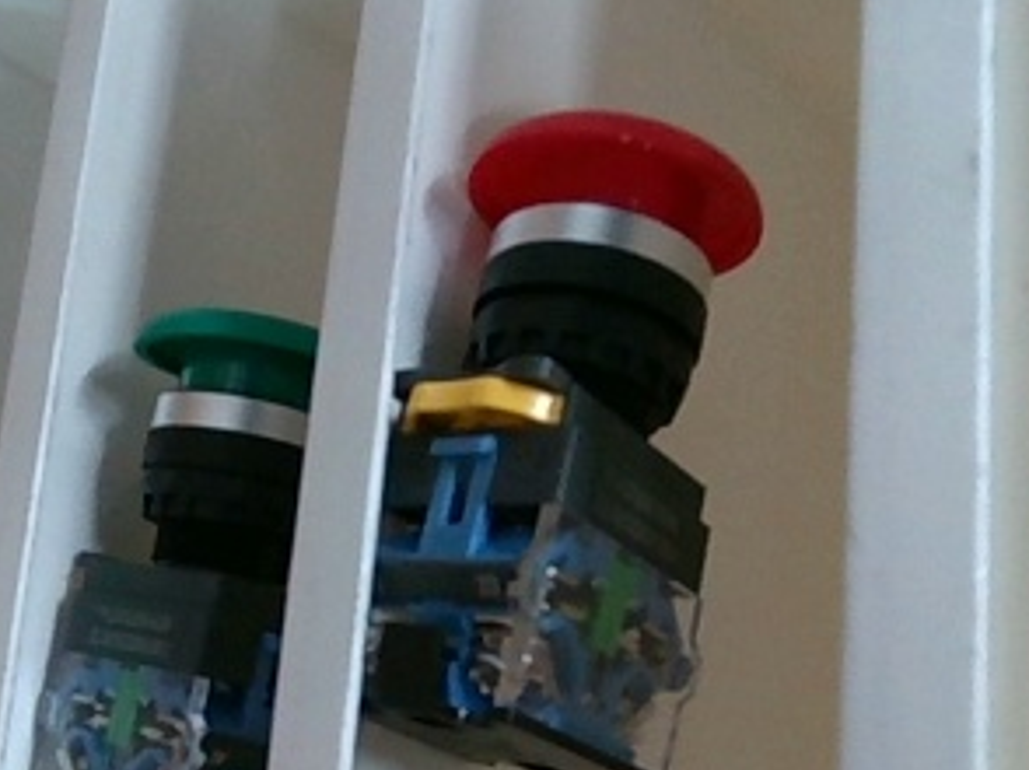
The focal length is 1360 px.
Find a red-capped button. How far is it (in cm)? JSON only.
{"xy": [621, 159], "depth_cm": 15.5}
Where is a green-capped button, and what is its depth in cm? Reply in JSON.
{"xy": [232, 351], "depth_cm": 19.7}
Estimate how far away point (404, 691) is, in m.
0.142
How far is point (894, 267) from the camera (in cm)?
12.4
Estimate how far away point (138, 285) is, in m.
0.213
